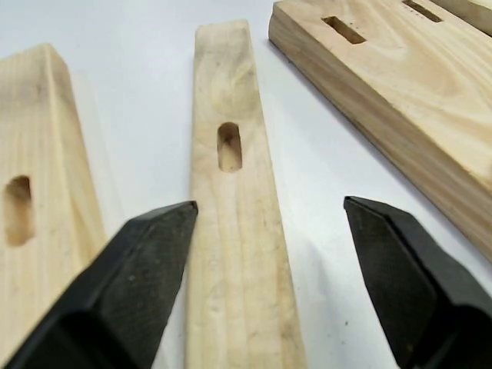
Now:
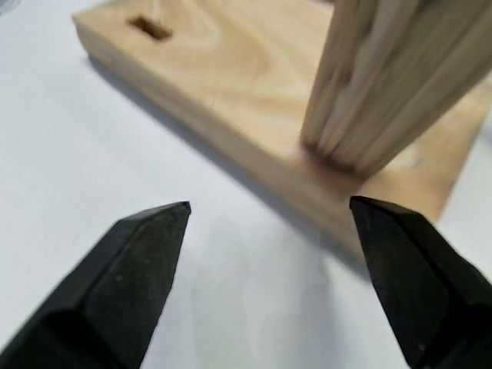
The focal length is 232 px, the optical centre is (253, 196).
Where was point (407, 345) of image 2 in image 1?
on the gripper
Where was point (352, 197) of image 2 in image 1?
on the gripper
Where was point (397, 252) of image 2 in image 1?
on the gripper
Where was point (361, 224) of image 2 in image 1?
on the gripper
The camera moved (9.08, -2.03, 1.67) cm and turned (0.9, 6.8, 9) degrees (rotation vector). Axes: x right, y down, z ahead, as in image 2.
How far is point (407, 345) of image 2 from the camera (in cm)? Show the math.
Same point in image 1: it moves with the camera, so can't triangulate
Depth ≈ 6.3 cm
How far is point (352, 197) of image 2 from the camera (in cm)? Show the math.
Same point in image 1: it moves with the camera, so can't triangulate
Depth ≈ 8.9 cm
